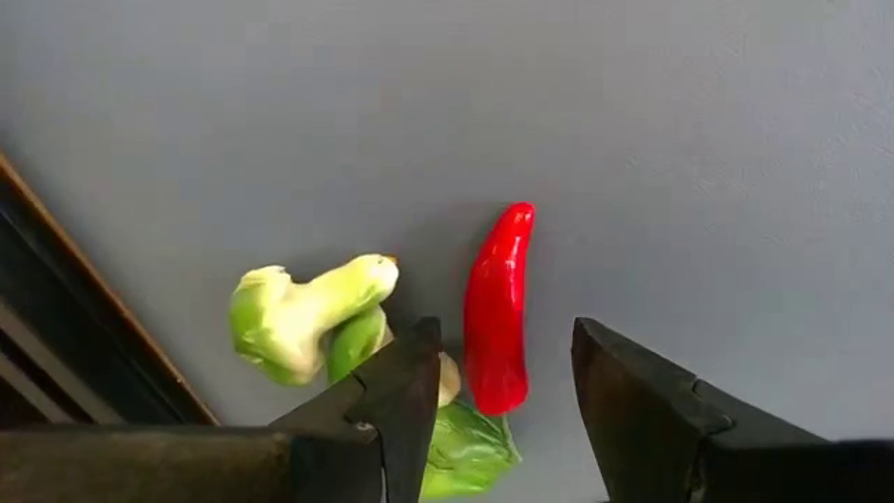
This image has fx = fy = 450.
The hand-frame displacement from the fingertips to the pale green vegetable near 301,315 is 4.5 cm to the left, 0.6 cm up and 0.1 cm back.
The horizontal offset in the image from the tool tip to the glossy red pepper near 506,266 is 0.3 cm to the right.
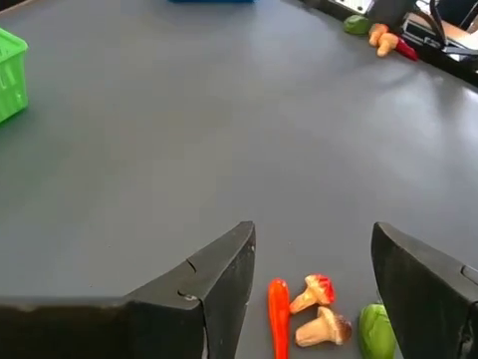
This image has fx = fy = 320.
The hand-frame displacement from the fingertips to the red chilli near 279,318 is 1.3 cm to the left, 10.3 cm down and 7.4 cm forward.
